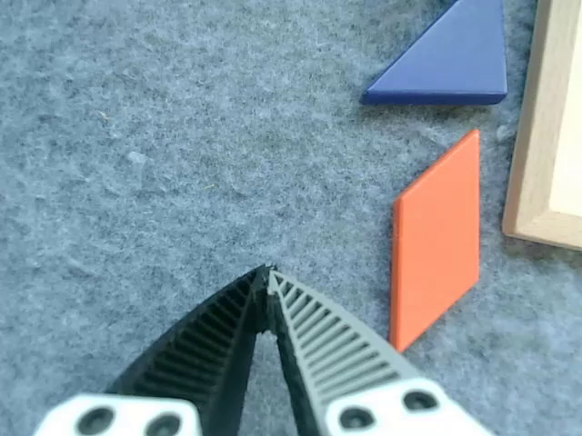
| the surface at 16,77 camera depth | 139 mm. |
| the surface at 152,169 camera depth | 137 mm. |
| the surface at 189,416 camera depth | 70 mm. |
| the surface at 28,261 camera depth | 134 mm. |
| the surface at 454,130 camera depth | 139 mm. |
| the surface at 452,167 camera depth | 129 mm. |
